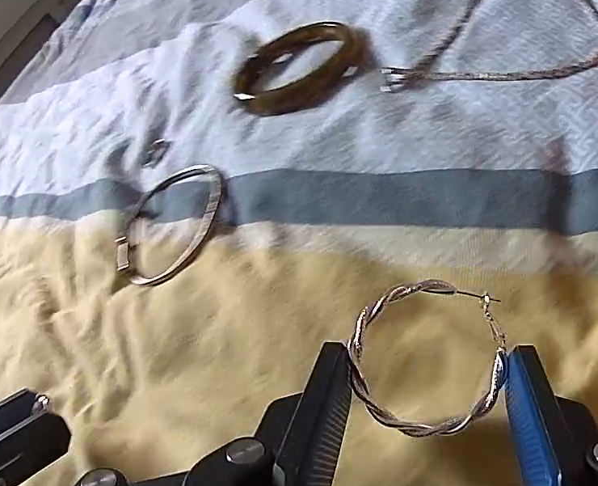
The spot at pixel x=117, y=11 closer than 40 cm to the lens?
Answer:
No
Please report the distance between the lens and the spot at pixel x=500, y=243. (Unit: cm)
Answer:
14.2
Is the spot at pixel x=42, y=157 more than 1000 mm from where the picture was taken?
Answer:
No
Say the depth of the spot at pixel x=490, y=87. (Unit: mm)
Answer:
179
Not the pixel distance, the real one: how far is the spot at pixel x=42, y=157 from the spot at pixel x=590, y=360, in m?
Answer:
0.494
